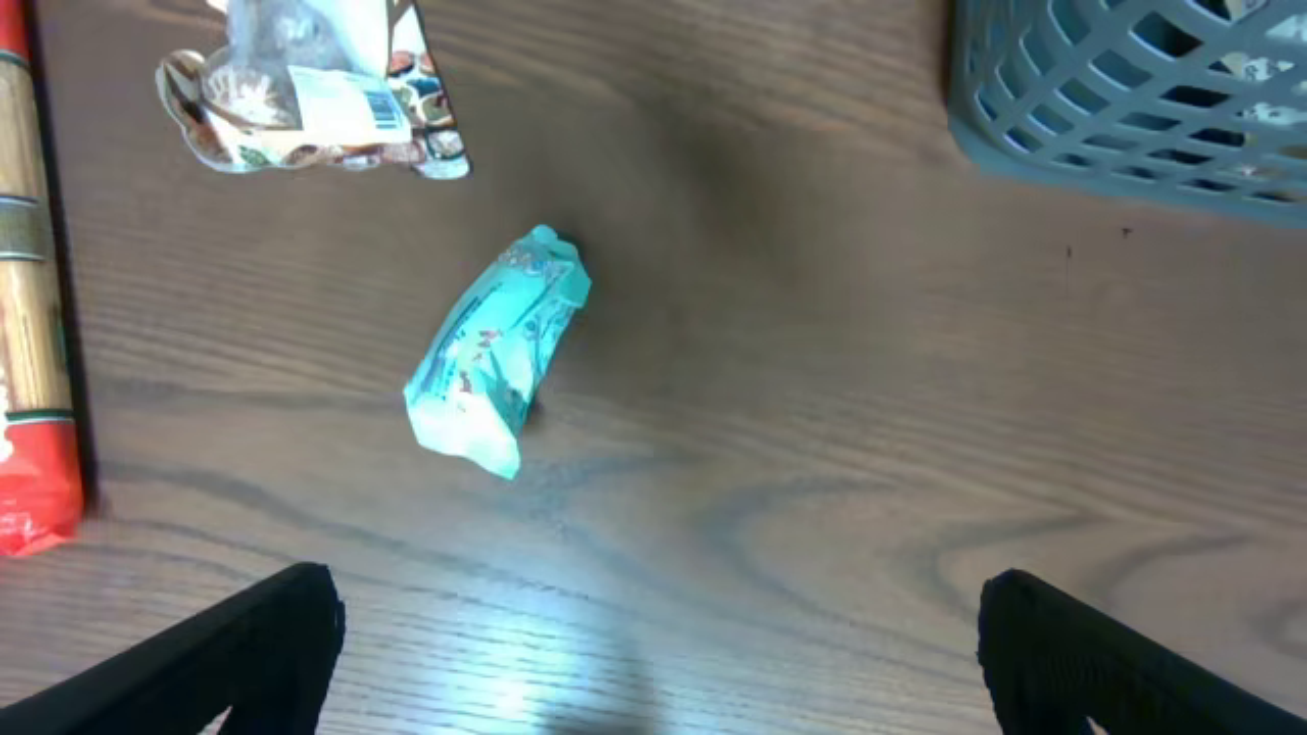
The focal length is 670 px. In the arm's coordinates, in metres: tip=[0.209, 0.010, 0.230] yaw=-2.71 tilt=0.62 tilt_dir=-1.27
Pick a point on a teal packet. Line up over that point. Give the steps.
Teal packet: pixel (470, 390)
Where the gripper would land: (610, 511)
Gap right in the image ~ -0.061 m
Gap up in the image ~ 0.054 m
Image right, in the arm's axes = (cos(yaw), sin(yaw)) = (cos(-2.71), sin(-2.71)) = (-0.908, -0.418)
Image up, in the arm's axes = (-sin(yaw), cos(yaw)) = (0.418, -0.908)
Move = gap right * image right + gap up * image up = -0.061 * (-0.908, -0.418) + 0.054 * (0.418, -0.908) = (0.078, -0.024) m
New position = tip + move = (0.209, 0.010) + (0.078, -0.024) = (0.287, -0.014) m
Length of the move = sqrt(0.078**2 + (-0.024)**2) = 0.082 m
Lined up before moving (within 0.02 m)? 0.082 >= 0.02, so no
